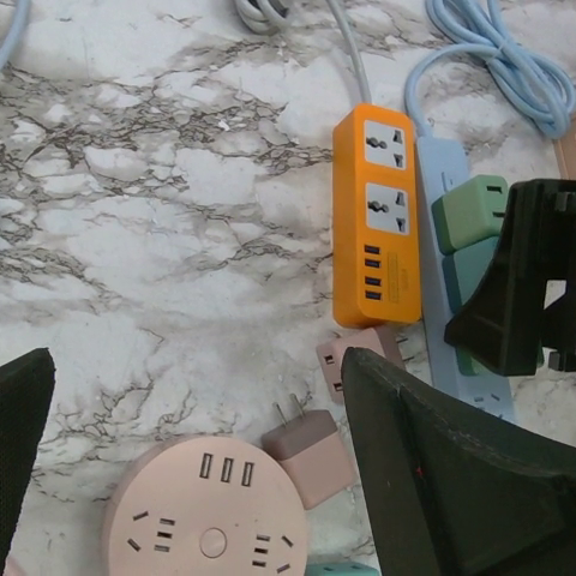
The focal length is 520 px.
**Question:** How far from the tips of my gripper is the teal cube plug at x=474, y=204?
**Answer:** 25.8 cm

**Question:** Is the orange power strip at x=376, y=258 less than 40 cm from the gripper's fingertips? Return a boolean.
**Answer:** true

